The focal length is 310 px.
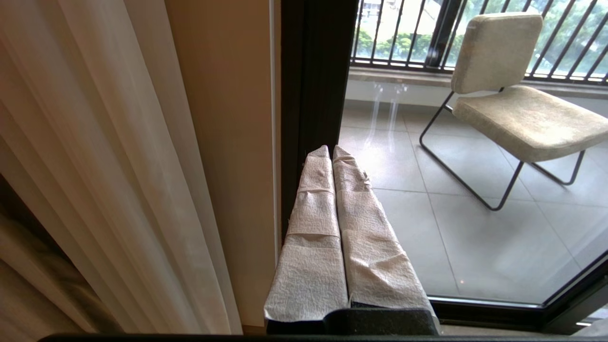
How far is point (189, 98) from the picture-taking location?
400mm

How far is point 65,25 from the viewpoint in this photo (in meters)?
0.227

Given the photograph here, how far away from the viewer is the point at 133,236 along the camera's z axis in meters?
0.341

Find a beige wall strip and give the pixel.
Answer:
(223, 143)

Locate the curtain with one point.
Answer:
(94, 166)

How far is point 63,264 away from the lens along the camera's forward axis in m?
0.523

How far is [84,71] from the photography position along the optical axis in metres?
0.251

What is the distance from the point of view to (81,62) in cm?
24.5

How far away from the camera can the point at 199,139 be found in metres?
0.442
